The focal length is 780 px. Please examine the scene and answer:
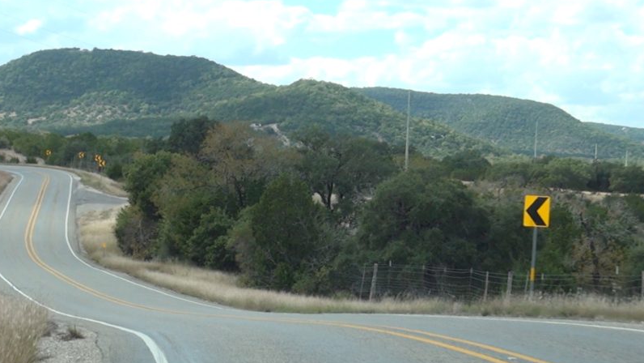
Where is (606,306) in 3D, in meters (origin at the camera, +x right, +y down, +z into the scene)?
(6.04, 2.65, 16.35)

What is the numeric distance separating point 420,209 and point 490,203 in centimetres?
650

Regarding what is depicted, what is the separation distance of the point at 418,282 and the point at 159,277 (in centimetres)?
1507

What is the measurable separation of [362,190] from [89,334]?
4577 cm

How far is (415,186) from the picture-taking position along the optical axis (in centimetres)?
4165

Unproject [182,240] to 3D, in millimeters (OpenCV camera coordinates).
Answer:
(-10153, 4274, 57258)

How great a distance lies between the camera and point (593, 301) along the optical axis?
17.4 meters

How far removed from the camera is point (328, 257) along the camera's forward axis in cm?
4481

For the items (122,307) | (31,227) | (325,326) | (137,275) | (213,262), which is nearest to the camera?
(325,326)

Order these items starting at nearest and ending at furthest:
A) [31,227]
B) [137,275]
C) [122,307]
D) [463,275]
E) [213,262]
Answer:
[122,307] → [463,275] → [137,275] → [213,262] → [31,227]

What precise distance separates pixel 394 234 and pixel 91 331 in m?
27.6

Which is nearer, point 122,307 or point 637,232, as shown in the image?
point 122,307

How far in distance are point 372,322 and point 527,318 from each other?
3233mm

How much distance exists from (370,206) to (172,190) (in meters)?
23.2

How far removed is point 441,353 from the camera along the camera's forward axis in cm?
1038

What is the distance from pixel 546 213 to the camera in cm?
1951

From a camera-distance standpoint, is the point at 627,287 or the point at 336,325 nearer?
the point at 336,325

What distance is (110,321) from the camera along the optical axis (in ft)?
69.1

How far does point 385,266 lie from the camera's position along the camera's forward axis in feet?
129

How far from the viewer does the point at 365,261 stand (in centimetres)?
4080

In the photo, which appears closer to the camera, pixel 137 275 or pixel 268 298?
pixel 268 298

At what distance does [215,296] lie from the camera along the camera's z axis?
34.0 m

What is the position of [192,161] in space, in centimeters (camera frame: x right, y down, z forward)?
(-1035, -158, 6276)
